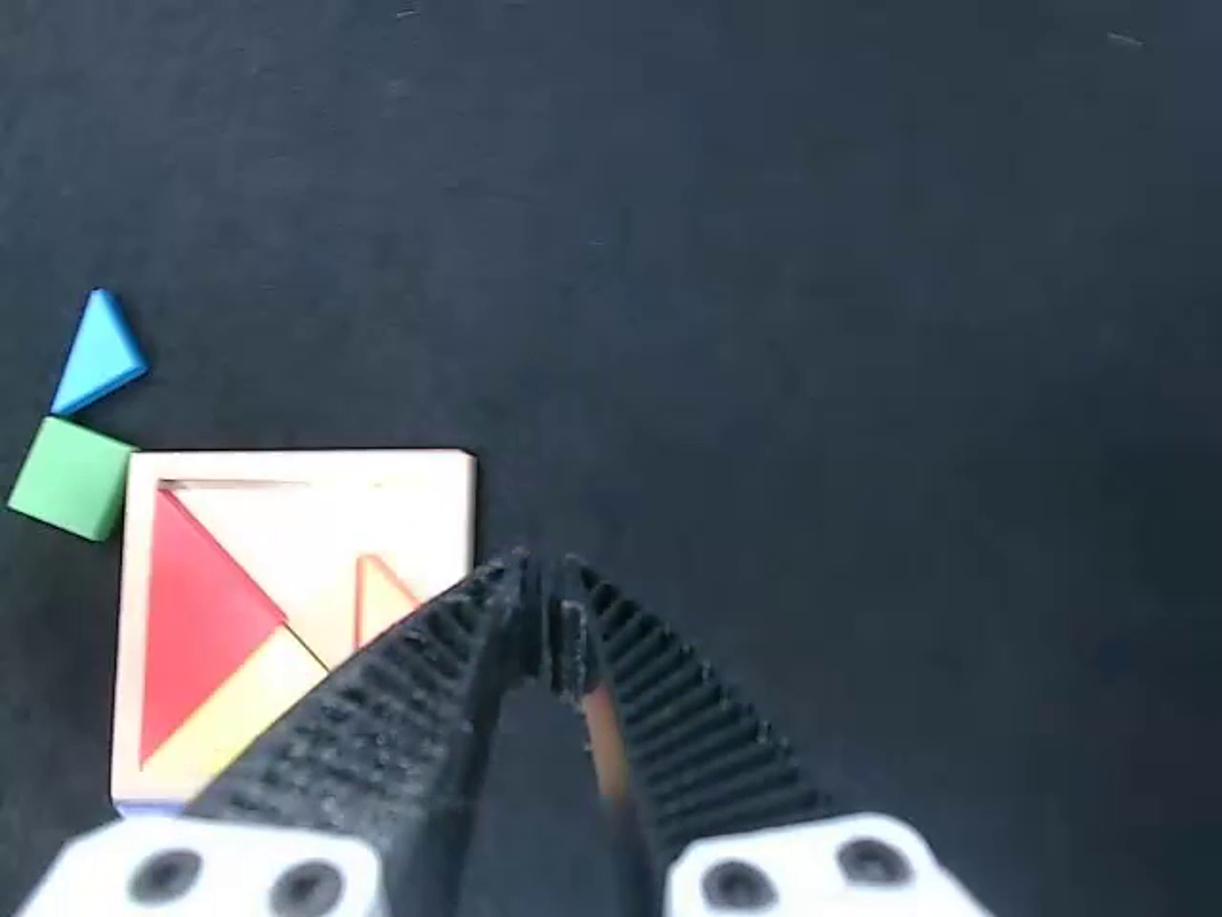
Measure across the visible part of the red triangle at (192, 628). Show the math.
Physical size: about 4.4 cm
Opposite edges: (148, 626), (270, 632)
Size in pixels = sqrt((270 - 148)^2 + (632 - 626)^2) = 122 px
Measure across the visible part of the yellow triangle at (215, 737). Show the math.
Physical size: about 6.7 cm
Opposite edges: (166, 787), (304, 649)
Size in pixels = sqrt((304 - 166)^2 + (787 - 649)^2) = 195 px
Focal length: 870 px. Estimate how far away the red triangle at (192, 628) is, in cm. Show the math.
Distance = focal length * physical size / size in pixels = 870 * 4.4 / 122 = 31.4 cm
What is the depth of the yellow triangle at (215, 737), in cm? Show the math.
Distance = focal length * physical size / size in pixels = 870 * 6.7 / 195 = 29.9 cm
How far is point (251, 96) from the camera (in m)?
0.322
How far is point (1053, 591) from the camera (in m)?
0.284
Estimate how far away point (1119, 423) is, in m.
0.285
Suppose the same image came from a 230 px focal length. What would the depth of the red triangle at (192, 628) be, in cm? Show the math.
Distance = focal length * physical size / size in pixels = 230 * 4.4 / 122 = 8.3 cm
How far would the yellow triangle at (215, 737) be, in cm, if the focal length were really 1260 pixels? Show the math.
Distance = focal length * physical size / size in pixels = 1260 * 6.7 / 195 = 43.3 cm
